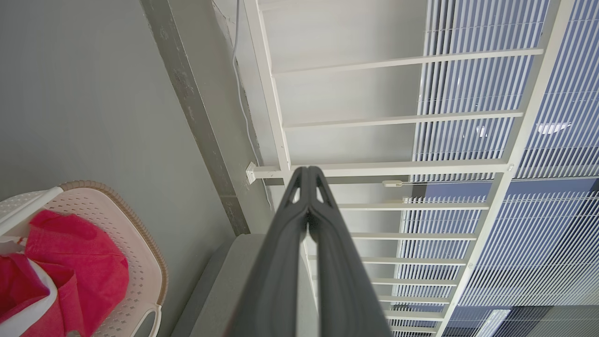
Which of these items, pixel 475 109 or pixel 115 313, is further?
pixel 475 109

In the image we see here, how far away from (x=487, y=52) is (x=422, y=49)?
0.20 m

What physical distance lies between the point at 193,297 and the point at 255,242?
0.735 feet

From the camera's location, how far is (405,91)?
0.95m

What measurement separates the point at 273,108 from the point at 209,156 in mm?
271

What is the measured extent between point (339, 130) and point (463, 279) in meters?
0.94

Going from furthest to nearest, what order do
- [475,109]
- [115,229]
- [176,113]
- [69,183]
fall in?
1. [475,109]
2. [176,113]
3. [115,229]
4. [69,183]

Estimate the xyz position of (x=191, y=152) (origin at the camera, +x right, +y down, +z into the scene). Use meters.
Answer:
(-0.343, -0.027, 0.730)

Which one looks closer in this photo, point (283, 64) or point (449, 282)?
point (283, 64)

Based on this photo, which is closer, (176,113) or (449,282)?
(176,113)

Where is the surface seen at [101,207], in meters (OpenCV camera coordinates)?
(-0.313, 0.074, 0.352)

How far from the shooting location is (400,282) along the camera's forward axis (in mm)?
1251

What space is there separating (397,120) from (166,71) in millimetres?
719

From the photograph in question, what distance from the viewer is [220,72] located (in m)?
0.79

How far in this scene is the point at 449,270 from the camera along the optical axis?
1186mm

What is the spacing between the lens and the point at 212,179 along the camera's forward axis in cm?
83.3

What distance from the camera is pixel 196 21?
66.6cm

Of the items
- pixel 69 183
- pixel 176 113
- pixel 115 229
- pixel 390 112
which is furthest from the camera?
pixel 390 112

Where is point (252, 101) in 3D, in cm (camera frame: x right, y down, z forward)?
(-20.9, -27.1, 104.1)

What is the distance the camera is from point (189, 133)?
725 mm

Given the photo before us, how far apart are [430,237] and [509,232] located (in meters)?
0.44

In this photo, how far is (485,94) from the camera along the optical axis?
79.5 centimetres

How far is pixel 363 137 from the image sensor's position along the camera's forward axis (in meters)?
1.09
